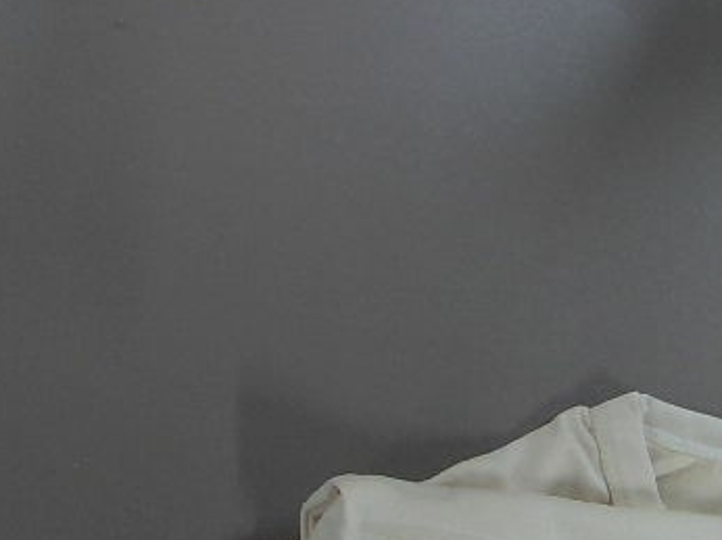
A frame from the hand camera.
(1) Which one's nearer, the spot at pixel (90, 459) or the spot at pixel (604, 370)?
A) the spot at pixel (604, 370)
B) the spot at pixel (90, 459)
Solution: B
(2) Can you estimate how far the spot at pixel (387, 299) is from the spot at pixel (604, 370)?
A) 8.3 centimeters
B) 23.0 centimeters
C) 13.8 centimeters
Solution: A
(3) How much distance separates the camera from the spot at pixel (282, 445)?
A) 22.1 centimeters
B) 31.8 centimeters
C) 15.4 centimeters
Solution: B
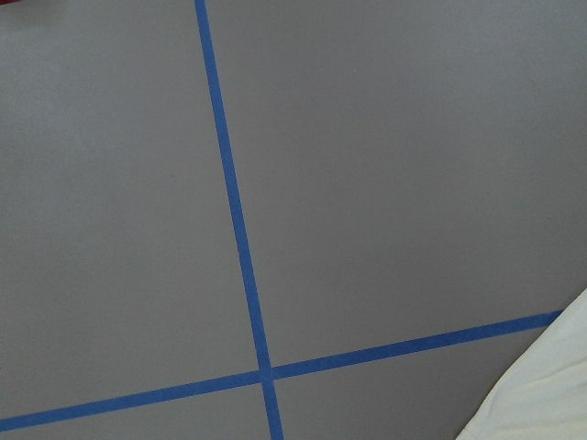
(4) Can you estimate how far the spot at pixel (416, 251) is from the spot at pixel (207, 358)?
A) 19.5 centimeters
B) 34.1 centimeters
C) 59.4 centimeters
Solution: A
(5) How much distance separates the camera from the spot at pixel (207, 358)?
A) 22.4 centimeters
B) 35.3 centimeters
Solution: B
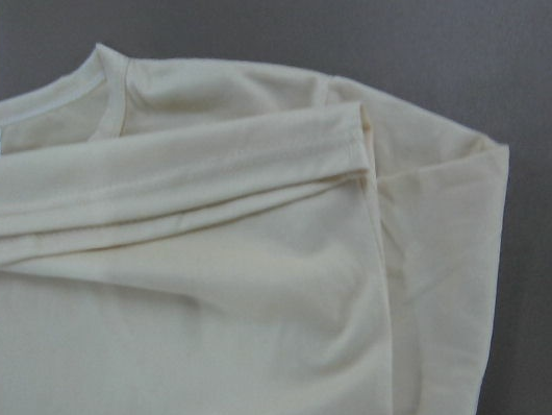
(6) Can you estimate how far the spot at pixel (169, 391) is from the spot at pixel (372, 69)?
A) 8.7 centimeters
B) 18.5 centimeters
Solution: B
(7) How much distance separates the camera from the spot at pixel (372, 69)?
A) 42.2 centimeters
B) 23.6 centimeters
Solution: B
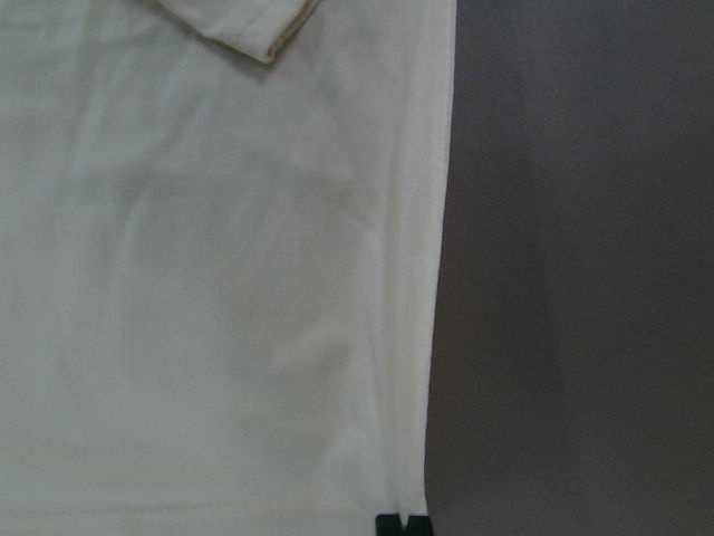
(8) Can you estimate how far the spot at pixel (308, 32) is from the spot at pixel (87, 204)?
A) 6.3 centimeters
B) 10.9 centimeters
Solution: B
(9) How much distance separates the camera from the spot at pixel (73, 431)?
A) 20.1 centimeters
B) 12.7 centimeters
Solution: A
